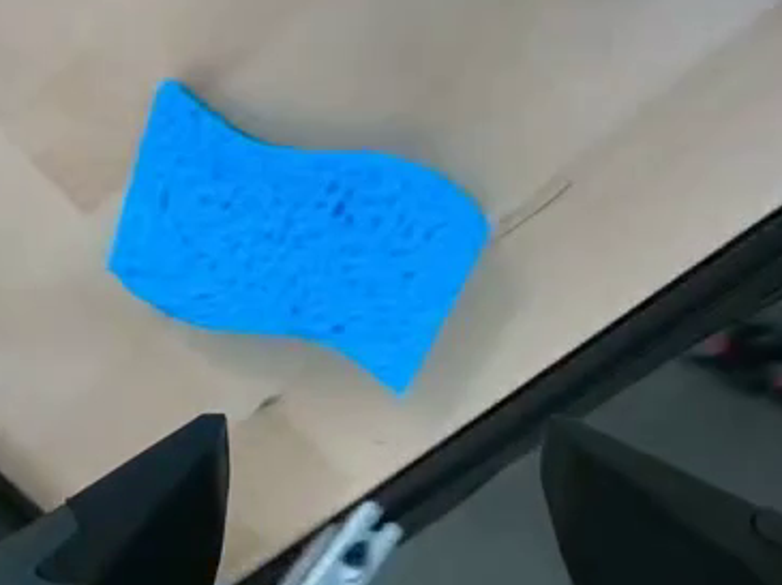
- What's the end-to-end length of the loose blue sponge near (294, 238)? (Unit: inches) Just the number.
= 4.3
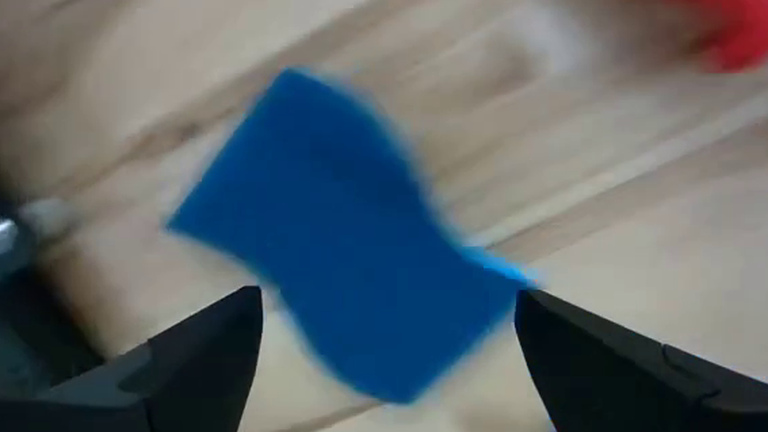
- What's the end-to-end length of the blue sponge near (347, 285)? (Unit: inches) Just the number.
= 4.6
